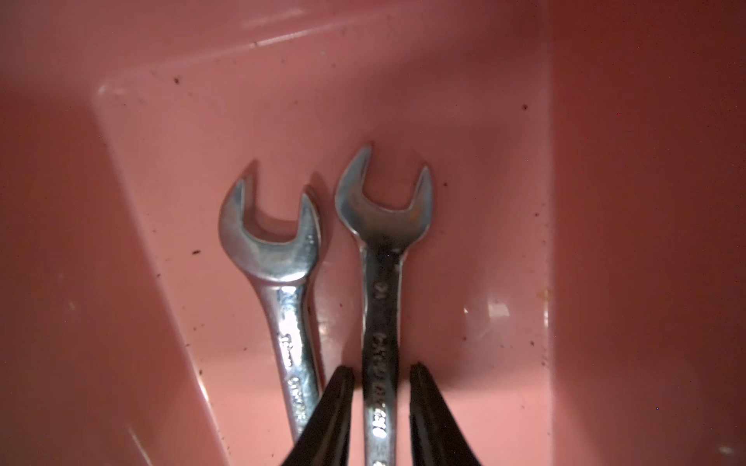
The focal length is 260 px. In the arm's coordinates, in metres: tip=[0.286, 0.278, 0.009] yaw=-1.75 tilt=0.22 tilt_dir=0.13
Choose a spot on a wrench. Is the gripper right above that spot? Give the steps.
Wrench: at (387, 230)
Spot straight below the gripper: (375, 381)
Error right in the image ≈ 0.004 m
Error up in the image ≈ 0.053 m
Image right, in the arm's axes = (cos(yaw), sin(yaw)) = (cos(-1.75), sin(-1.75)) = (-0.178, -0.984)
Image up, in the arm's axes = (-sin(yaw), cos(yaw)) = (0.984, -0.178)
Move = error right × image right + error up × image up = 0.004 × (-0.178, -0.984) + 0.053 × (0.984, -0.178) = (0.051, -0.013) m
New position = tip + move = (0.286, 0.278) + (0.051, -0.013) = (0.337, 0.265) m
Distance to move = √(0.051² + (-0.013)²) = 0.053 m
Lined up (within 0.02 m)? 0.053 ≥ 0.02, so no
